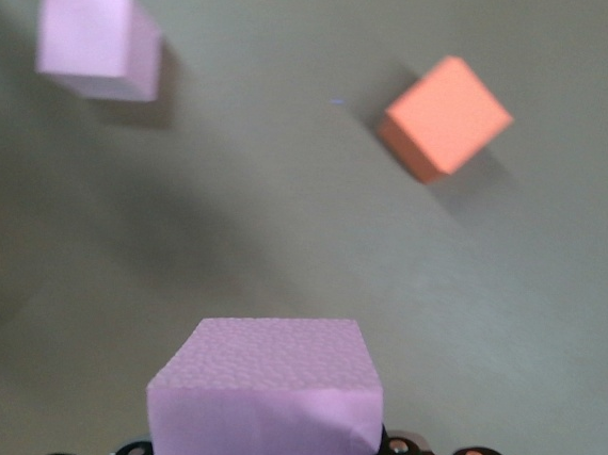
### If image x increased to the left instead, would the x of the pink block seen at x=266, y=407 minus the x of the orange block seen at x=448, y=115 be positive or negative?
positive

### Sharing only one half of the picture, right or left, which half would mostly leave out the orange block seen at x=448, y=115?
left

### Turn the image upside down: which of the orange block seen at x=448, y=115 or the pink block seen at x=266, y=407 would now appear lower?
the orange block

